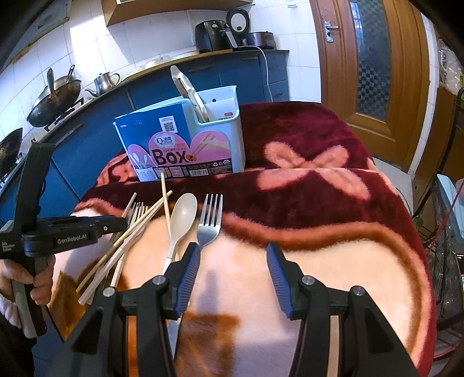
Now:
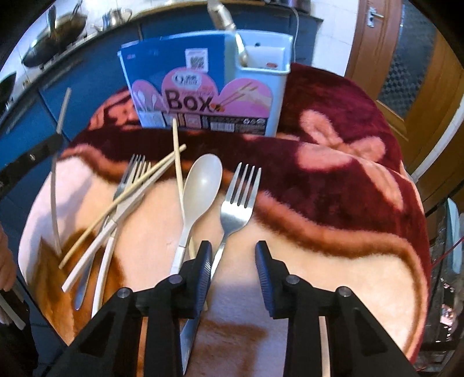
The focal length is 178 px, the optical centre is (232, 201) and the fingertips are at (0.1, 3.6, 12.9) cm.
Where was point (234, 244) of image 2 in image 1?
[208, 253]
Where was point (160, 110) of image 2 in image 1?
[151, 166]
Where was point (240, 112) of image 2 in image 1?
[209, 158]
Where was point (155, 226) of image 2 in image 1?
[151, 249]
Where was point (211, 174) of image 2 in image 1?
[189, 206]
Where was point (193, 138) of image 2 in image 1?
[178, 185]
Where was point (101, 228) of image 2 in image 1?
[112, 255]
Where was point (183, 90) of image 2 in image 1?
[164, 148]
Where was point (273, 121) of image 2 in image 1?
[236, 160]
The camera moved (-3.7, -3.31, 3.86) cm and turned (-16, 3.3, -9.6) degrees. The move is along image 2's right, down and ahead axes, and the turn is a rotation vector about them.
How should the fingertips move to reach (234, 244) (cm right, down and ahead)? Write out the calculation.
Match in image 1: (208, 253)
Lens distortion: small
Corrected for the turn = (208, 253) rotated by (16, -3.3, 9.6) degrees = (195, 197)
Shift in y = 197 - 244 = -47 px
Pixels from centre = 197 - 201 = -4 px
Depth = (focal length × move down - pixels from centre × move ahead) / shift = (178 × (-3.31) - (-4) × 3.86) / (-47) = (-589.18 - (-15.44)) / (-47) = -573.74 / (-47) = 12.2 cm
Right of the camera = (x - centre x) × depth / focal length = (234 - 232) × 12.2 / 178 = 0.1 cm
Down from the camera = (y - centre y) × depth / focal length = (244 - 201) × 12.2 / 178 = 2.9 cm
From the fingertips = (right, down, depth) - fingertips = (0.1, 2.9, 12.2) - (0.1, 3.6, 12.9) = (0.0, -0.7, -0.7) cm
Between the fingers? yes
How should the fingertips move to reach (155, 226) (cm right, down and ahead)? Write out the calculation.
Match in image 1: (151, 249)
Lens distortion: large, but it mostly cancels out here
Corrected for the turn = (151, 249) rotated by (16, -3.3, 9.6) degrees = (138, 184)
Shift in y = 184 - 226 = -42 px
Pixels from centre = 184 - 201 = -17 px
Depth = (focal length × move down - pixels from centre × move ahead) / shift = (178 × (-3.31) - (-17) × 3.86) / (-42) = (-589.18 - (-65.62)) / (-42) = -523.56 / (-42) = 12.5 cm
Right of the camera ≈ -5.9 cm
Down from the camera ≈ 1.9 cm
From the fingertips = (right, down, depth) - fingertips = (-5.9, 1.9, 12.5) - (0.1, 3.6, 12.9) = (-6.0, -1.7, -0.4) cm
Between the fingers? no
